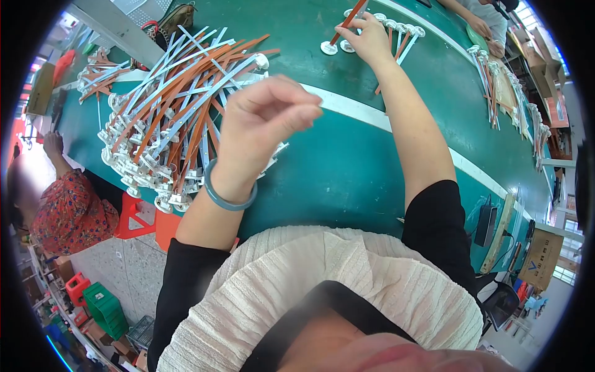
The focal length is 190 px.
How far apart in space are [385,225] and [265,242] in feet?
0.876

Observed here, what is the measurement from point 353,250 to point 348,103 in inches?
11.37

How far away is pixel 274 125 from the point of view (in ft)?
0.504

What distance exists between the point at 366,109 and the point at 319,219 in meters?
0.248

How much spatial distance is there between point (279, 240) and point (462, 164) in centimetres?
50.8

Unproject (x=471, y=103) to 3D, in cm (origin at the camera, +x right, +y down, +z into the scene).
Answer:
(56.2, -26.9, 38.0)

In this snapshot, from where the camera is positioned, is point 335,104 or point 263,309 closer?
point 263,309

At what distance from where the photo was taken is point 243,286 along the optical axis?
16.9cm

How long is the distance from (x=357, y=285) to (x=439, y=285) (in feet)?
0.293

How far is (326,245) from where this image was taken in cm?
25.9

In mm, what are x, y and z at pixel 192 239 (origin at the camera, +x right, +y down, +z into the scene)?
(-166, 84, 259)

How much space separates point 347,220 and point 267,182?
0.180m

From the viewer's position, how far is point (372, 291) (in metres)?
0.164

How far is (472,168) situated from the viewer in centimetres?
37.6

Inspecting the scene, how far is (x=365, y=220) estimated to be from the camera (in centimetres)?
37.9

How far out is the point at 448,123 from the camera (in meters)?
0.373

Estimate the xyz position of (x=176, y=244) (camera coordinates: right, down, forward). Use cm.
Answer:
(-19.6, 9.4, 25.2)

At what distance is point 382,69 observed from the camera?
0.242 meters

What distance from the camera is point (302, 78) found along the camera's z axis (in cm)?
35.4
